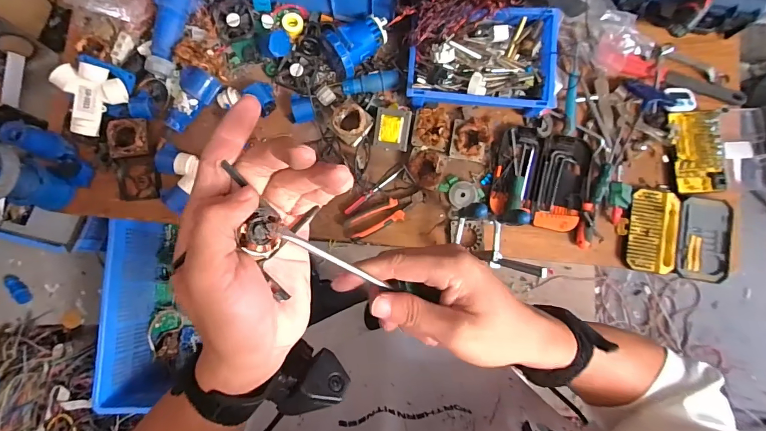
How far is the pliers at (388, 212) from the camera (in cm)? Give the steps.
Edges: (343, 231), (424, 196)
Actual span across the view ≈ 19.5 cm
Apparent span = √((424 - 343)² + (231 - 196)²) = 88 px
Focal length ≈ 380 px
Depth = focal length · actual span / apparent span = 380 · 19.5 / 88 = 84.2 cm
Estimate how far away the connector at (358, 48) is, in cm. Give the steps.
Edges: (326, 59), (387, 34)
Actual span across the view ≈ 14.4 cm
Apparent span = √((387 - 326)² + (59 - 34)²) = 66 px
Depth = focal length · actual span / apparent span = 380 · 14.4 / 66 = 82.9 cm
